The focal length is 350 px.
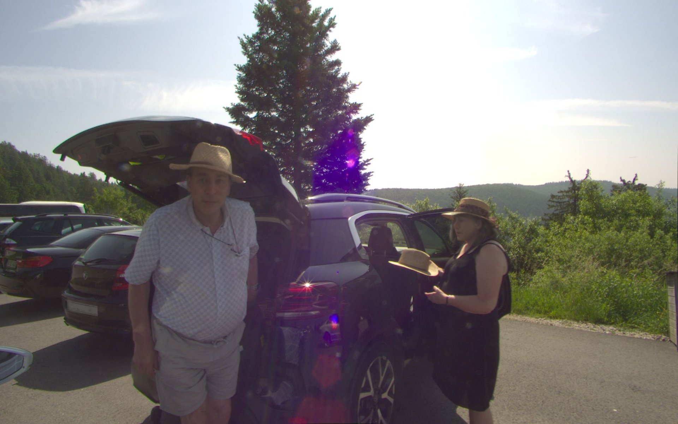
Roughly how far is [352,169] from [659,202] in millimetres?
11505

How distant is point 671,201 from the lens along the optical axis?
13.2 m

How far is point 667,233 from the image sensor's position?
1274 cm

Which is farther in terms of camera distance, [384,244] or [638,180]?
[638,180]

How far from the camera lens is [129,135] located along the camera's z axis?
158 centimetres

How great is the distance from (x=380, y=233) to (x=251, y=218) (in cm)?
190

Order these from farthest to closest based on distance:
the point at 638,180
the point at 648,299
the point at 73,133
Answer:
the point at 638,180
the point at 648,299
the point at 73,133

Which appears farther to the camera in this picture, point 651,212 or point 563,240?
point 651,212

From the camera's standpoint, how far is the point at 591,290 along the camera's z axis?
6494mm

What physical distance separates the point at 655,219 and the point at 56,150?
688 inches

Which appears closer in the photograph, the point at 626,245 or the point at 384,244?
the point at 384,244

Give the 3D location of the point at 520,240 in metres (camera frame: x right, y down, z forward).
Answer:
(9.22, 1.06, 17.68)

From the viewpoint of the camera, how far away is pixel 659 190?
13.6 meters

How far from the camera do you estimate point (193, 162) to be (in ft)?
4.27

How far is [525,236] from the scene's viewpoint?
60.7ft

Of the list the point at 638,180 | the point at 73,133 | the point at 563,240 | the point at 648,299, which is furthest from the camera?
the point at 638,180

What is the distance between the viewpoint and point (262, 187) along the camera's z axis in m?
1.80

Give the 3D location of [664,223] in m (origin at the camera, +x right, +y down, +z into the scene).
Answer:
(13.08, 0.19, 13.98)

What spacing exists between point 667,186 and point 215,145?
18.0 meters

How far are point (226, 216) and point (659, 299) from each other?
275 inches

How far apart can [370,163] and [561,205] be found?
5141 centimetres

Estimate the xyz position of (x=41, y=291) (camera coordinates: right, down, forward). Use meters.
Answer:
(-4.75, 1.12, 5.53)

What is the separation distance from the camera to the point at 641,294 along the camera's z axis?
231 inches
